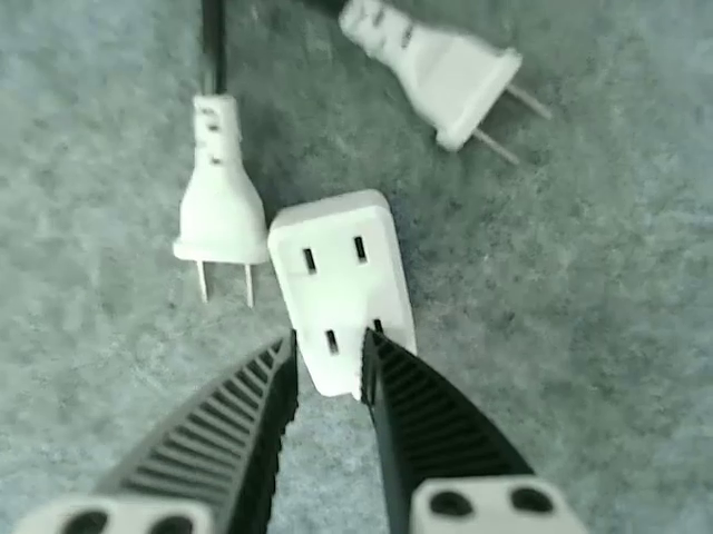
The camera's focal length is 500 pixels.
Q: Is pixel column 413, row 188 less than 2 in out from the lens? Return JSON.
A: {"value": false}
Q: I'd like the distance from the camera to pixel column 679, row 121. In inches, please. Return JSON.
A: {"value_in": 5.0}
Q: Depth to pixel column 116, row 286, please. In inches, please. Return JSON.
A: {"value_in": 5.5}
Q: In the actual world, pixel column 679, row 121 is how far from pixel column 660, row 207 (inches)? Return JSON.
A: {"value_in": 0.9}
Q: How far from the camera would you say pixel column 663, row 90 is (inches)? Return JSON.
A: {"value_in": 5.0}
Q: Quick one: depth of pixel column 220, row 332 (inches)? Return JSON.
A: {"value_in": 5.6}
